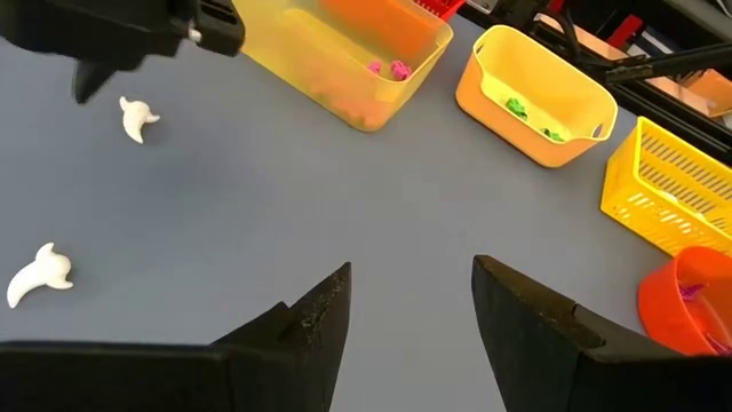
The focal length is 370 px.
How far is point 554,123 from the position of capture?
16.74 inches

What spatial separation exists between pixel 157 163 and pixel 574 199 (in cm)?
37.5

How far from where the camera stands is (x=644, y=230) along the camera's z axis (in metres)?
0.36

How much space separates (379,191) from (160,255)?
0.16m

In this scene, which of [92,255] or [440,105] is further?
[440,105]

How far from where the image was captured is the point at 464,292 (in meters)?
0.28

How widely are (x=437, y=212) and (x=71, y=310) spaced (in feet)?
0.83

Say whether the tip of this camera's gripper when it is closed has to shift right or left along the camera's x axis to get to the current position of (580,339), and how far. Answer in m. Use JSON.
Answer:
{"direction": "right", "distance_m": 0.025}

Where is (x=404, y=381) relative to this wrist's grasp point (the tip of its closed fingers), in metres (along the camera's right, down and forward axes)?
(0.012, 0.089, 0.122)

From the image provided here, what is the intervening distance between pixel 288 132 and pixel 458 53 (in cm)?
25.7

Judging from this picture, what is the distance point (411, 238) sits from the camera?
289 millimetres

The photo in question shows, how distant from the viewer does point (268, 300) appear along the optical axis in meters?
0.23

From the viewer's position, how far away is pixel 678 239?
1.148 feet

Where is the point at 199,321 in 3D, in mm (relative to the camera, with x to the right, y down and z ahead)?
(-99, 65, 215)

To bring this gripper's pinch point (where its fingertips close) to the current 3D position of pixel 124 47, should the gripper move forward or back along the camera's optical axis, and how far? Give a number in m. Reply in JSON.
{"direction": "forward", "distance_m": 0.037}

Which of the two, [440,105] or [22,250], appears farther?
[440,105]

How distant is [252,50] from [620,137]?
44.0 cm

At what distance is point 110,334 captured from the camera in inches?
7.82

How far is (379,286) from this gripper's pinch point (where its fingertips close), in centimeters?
15.5

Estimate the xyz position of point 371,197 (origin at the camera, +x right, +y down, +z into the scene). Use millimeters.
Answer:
(2, -10, 298)

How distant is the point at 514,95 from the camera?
1.406 ft

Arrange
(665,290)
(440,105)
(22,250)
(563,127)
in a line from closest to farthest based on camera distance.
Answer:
(22,250), (665,290), (440,105), (563,127)

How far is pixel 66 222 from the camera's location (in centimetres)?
22.1

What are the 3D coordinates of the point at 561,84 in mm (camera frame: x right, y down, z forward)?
(211, -138, 405)

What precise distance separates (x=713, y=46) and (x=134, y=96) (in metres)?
0.60

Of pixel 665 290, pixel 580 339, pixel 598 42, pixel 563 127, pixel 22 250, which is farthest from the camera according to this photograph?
pixel 598 42
